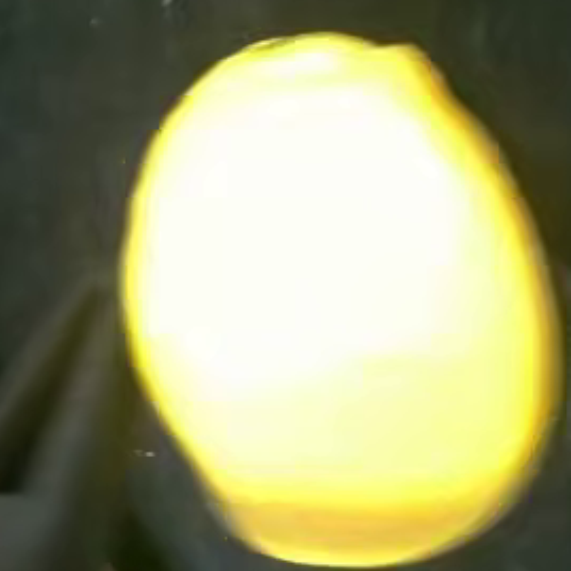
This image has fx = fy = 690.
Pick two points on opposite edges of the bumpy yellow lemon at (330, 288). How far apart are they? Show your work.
True size ≈ 7.3 cm
Opposite edges: (223, 62), (451, 543)
Size in the image = √((451 - 223)² + (543 - 62)²) = 532 px
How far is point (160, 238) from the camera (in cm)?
8.7
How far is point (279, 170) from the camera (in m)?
0.082
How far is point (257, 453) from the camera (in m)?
0.093
